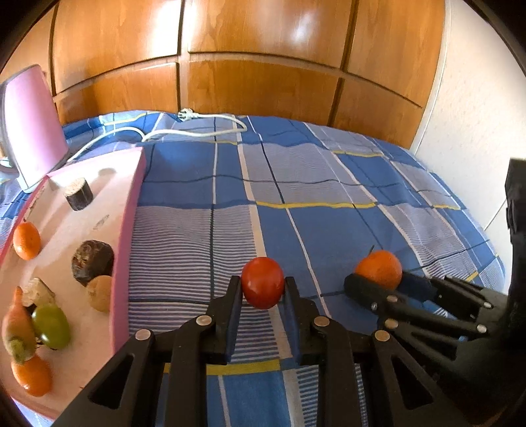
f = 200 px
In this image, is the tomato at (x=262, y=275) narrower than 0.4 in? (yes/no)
No
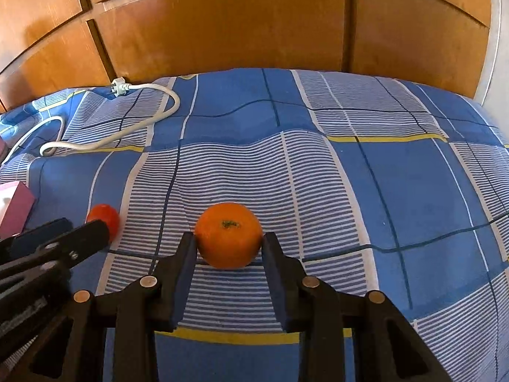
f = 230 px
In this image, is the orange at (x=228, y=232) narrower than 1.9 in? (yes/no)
Yes
